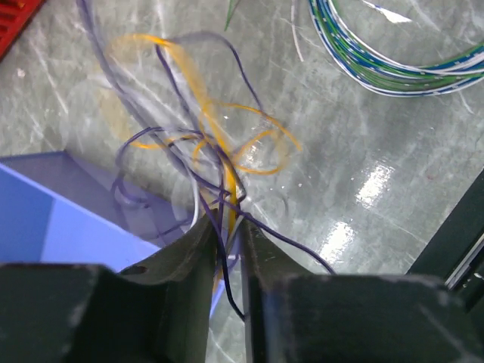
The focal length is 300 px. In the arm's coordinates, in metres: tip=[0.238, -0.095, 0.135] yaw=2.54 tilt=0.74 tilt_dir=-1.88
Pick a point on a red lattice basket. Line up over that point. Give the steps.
Red lattice basket: at (16, 13)
Spot straight below the gripper: (271, 178)
Offset right in the image ≈ -0.235 m
Offset up in the image ≈ 0.148 m
Image right, in the arm's axes = (cos(yaw), sin(yaw)) = (cos(2.54), sin(2.54)) = (-0.824, 0.566)
Image up, in the arm's axes = (-sin(yaw), cos(yaw)) = (-0.566, -0.824)
Move = offset right × image right + offset up × image up = -0.235 × (-0.824, 0.566) + 0.148 × (-0.566, -0.824) = (0.110, -0.255) m
Target = tip + move = (0.238, -0.095) + (0.110, -0.255) = (0.348, -0.350) m
Length of the move = √(0.110² + (-0.255)²) = 0.278 m
Lined up before moving (within 0.02 m)? 0.278 ≥ 0.02, so no
